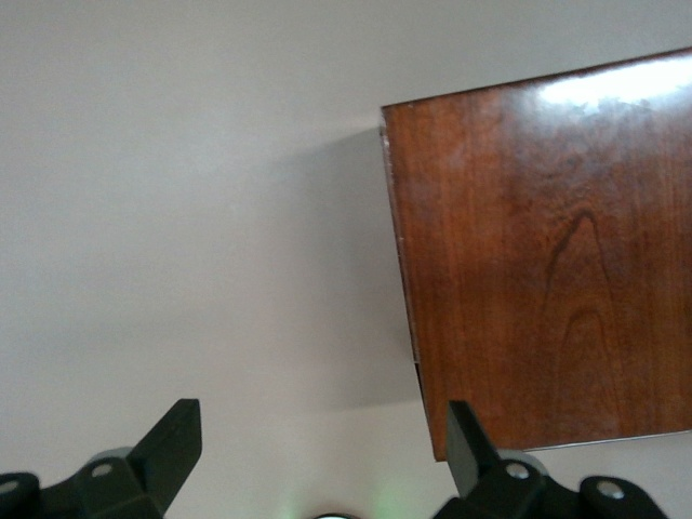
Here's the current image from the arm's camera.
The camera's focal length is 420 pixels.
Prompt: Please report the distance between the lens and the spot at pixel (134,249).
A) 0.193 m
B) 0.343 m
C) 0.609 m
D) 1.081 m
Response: C) 0.609 m

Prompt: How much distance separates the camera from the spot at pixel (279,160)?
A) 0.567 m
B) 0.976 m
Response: A) 0.567 m

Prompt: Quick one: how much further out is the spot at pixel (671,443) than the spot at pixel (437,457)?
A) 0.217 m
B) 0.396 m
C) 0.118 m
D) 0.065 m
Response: A) 0.217 m

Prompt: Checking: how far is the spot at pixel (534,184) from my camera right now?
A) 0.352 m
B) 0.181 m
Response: A) 0.352 m

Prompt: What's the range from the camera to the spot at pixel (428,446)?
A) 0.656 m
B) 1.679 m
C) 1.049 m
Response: A) 0.656 m

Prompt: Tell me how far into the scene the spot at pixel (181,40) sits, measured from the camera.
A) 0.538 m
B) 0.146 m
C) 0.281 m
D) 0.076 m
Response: A) 0.538 m

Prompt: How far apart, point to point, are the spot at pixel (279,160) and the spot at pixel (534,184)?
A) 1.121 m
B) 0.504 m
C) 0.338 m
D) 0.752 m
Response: C) 0.338 m

